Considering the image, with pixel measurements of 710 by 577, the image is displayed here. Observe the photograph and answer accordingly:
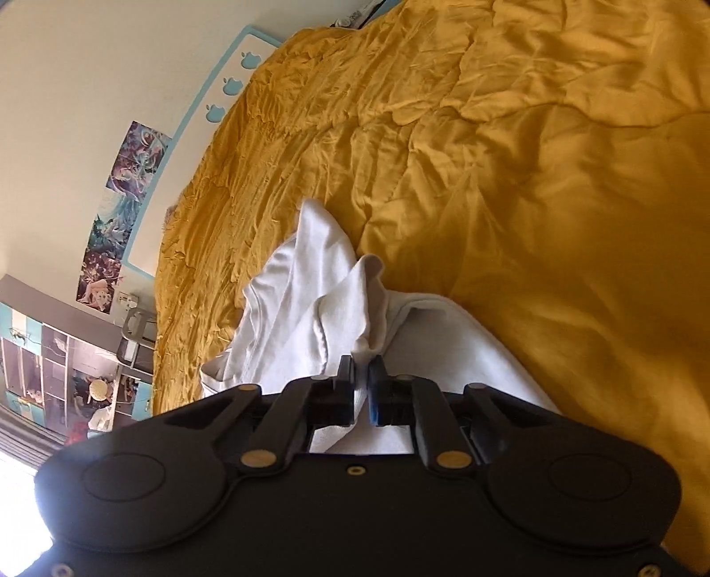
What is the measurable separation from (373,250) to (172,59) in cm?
185.3

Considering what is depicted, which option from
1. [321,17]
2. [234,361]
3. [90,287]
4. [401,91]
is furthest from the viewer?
[90,287]

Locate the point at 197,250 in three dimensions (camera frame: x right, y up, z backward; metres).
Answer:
(-0.699, 0.152, -1.324)

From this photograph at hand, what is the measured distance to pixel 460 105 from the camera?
232 mm

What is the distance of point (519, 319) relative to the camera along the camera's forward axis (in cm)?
13.1

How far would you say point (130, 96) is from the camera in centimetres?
126.3

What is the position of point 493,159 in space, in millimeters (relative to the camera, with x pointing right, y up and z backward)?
(80, 75, -173)

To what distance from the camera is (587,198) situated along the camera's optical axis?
114 mm

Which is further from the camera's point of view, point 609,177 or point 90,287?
point 90,287

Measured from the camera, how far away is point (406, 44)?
1.285ft

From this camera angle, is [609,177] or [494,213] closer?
[609,177]

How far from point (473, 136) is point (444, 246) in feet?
0.28

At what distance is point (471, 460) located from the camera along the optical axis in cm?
5.5

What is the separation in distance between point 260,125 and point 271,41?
0.64m

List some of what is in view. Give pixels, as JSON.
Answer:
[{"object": "garment", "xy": [337, 284]}]

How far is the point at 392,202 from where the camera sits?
0.26 metres

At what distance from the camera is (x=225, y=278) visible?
68.4 centimetres

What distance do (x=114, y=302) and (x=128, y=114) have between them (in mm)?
1196
